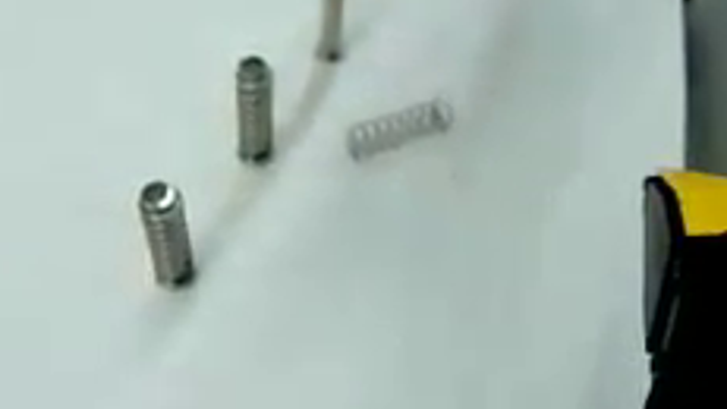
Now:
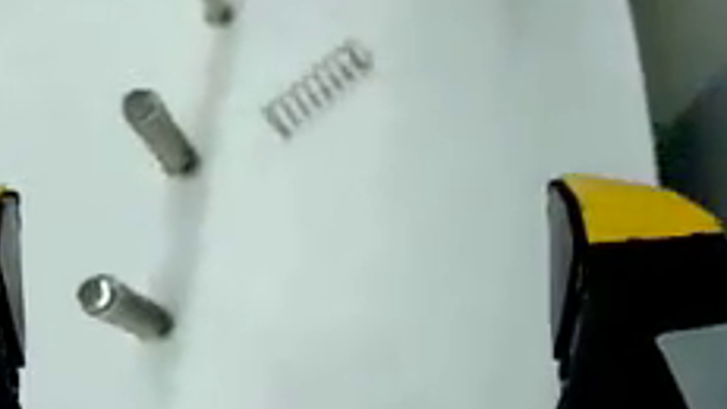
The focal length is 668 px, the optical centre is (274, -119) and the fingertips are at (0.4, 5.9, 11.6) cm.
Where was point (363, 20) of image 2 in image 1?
[453, 90]
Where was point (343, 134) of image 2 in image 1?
[412, 174]
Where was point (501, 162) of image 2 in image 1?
[557, 237]
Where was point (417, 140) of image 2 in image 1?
[481, 196]
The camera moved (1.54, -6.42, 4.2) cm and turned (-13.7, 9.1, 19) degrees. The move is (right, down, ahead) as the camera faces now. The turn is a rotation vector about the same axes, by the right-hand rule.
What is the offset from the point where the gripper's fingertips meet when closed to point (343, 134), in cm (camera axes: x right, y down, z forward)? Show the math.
Match in image 1: (412, 174)
Lens distortion: large, but it mostly cancels out here
Without the rotation = (412, 174) rotated by (13.7, -9.1, -19) degrees = (355, -42)
Disparity in y = -42 - 134 = -176 px
Pixels from centre = -42 - (-119) = 77 px
Depth = (focal length * move down - pixels from centre * move ahead) / disparity = (668 * (-6.42) - 77 * 4.2) / (-176) = (-4288.56 - 323.4) / (-176) = -4611.96 / (-176) = 26.2 cm
Right of the camera: about 2.9 cm
Down from the camera: about 10.5 cm
From the fingertips = (right, down, depth) - fingertips = (2.9, 10.5, 26.2) - (0.4, 5.9, 11.6) = (2.5, 4.6, 14.6) cm
Would closing now pinch that exact spot? no
